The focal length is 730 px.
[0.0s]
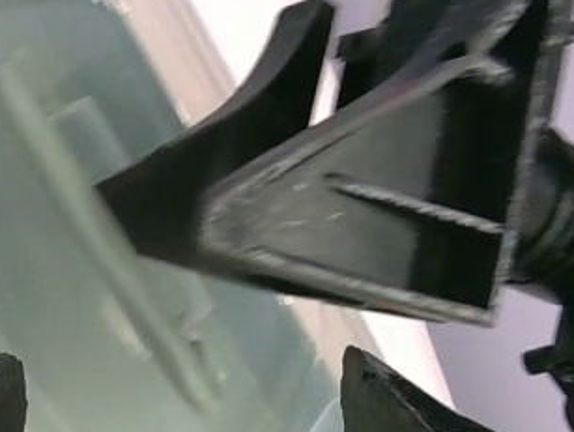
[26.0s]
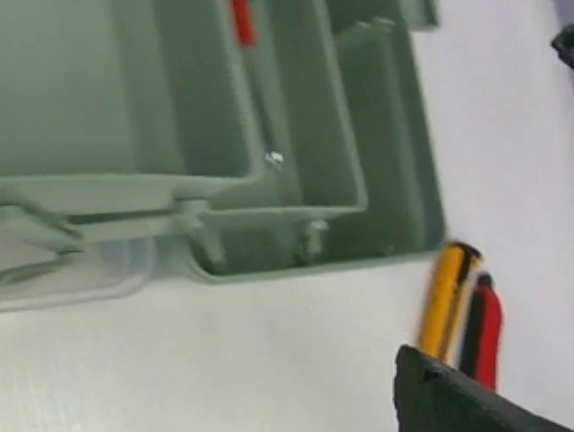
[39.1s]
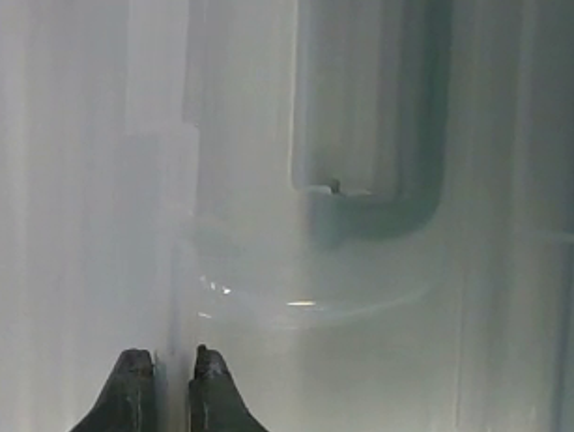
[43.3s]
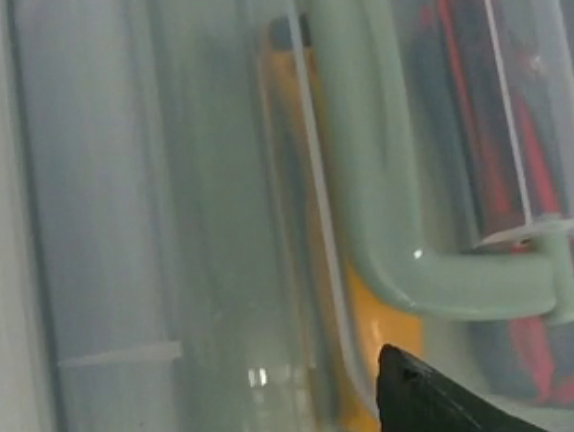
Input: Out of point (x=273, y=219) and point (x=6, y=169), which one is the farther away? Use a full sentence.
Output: Ranking point (x=273, y=219) and point (x=6, y=169) by depth, the farther comes out as point (x=6, y=169).
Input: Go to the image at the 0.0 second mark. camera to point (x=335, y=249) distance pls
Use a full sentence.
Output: The distance between the lens and point (x=335, y=249) is 6.8 inches.
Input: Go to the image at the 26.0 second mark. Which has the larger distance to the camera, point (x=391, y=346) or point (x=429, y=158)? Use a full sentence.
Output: When point (x=391, y=346) and point (x=429, y=158) are compared by camera distance, the farther is point (x=391, y=346).
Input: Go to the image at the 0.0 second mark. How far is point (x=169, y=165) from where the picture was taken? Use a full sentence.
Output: The distance between the camera and point (x=169, y=165) comes out to 8.3 inches.
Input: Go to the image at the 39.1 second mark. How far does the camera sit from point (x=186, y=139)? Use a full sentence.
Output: Point (x=186, y=139) sits 9.2 inches from the camera.
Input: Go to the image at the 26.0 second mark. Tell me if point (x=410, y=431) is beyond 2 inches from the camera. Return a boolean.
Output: True
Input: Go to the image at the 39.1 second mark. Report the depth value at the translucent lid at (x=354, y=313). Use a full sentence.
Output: Looking through the camera, the translucent lid at (x=354, y=313) is about 10.5 inches away.
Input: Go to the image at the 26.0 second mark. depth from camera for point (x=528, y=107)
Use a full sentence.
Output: As far as I can tell, point (x=528, y=107) is 32.3 inches from the camera.
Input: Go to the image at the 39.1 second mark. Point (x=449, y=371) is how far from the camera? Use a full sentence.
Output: As far as I can tell, point (x=449, y=371) is 11.4 inches from the camera.
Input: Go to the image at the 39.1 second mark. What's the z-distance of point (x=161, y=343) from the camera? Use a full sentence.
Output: From the lens, point (x=161, y=343) is about 9.0 inches away.
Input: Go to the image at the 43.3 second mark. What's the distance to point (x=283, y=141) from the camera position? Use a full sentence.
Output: In camera coordinates, point (x=283, y=141) has a depth of 9.8 inches.
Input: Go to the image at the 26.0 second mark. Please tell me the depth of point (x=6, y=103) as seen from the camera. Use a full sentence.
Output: From the lens, point (x=6, y=103) is about 9.6 inches away.
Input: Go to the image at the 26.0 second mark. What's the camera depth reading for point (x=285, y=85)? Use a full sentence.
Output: Relative to the camera, point (x=285, y=85) sits at a depth of 15.7 inches.
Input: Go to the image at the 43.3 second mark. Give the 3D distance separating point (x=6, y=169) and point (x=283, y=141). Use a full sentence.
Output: The direct distance between point (x=6, y=169) and point (x=283, y=141) works out to 6.0 inches.
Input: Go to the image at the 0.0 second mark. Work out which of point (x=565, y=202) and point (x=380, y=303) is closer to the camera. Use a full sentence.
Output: In the depth comparison of point (x=565, y=202) and point (x=380, y=303), the closer one is point (x=380, y=303).
